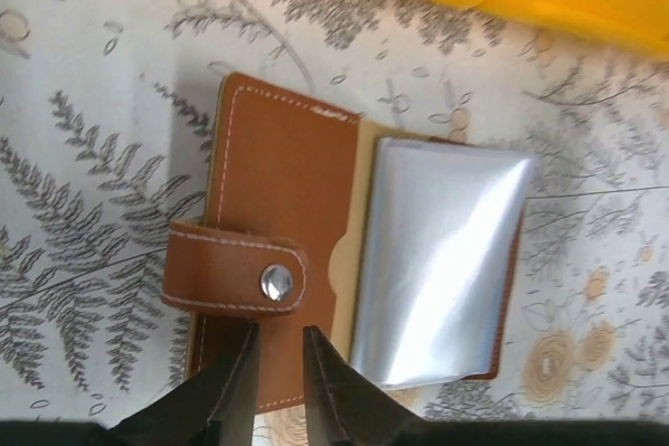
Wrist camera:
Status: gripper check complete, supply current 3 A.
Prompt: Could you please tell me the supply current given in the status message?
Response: The supply current is 3 A.

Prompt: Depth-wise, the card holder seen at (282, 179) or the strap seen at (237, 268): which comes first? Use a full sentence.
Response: Of the card holder seen at (282, 179) and the strap seen at (237, 268), the one in front from the camera's view is the strap.

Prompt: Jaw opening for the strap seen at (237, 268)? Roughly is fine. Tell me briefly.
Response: The width of the strap seen at (237, 268) is 2 centimetres.

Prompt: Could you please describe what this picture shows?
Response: An open brown card holder with white stitching, a snap strap and clear plastic sleeves lies on a surface patterned with ferns and flowers, with dark gripper fingers at the bottom edge and part of a yellow object at the top.

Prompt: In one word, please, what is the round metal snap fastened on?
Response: Strap

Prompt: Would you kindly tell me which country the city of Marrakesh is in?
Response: Marrakesh is in Morocco.

